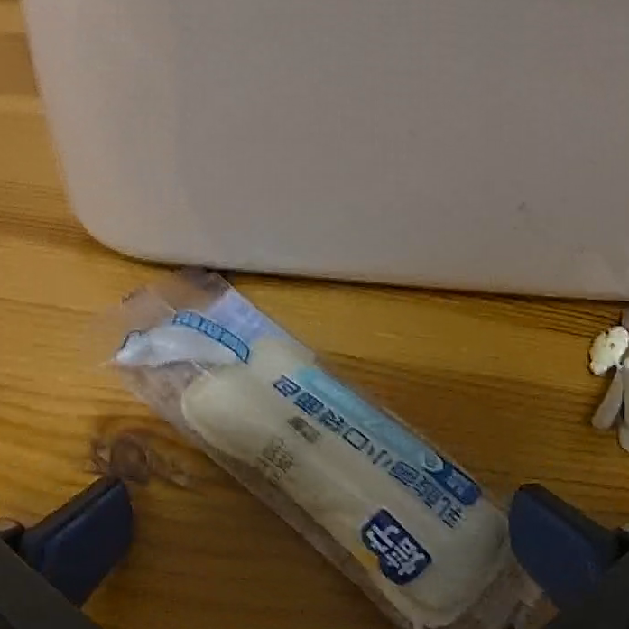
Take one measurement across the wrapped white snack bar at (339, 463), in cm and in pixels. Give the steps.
Actual size ≈ 3.5 cm
Endpoints: (287, 521), (386, 411)
Size in the image = sqrt((386 - 287)^2 + (521 - 411)^2) = 148 px
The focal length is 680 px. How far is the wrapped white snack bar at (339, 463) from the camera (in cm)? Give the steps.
Distance = focal length * actual size / size in the image = 680 * 3.5 / 148 = 16.1 cm
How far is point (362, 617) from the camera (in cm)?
15.1
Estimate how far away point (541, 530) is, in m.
0.124
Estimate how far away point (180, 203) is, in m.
0.166
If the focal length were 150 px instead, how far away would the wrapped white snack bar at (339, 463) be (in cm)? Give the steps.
Distance = focal length * actual size / size in the image = 150 * 3.5 / 148 = 3.5 cm
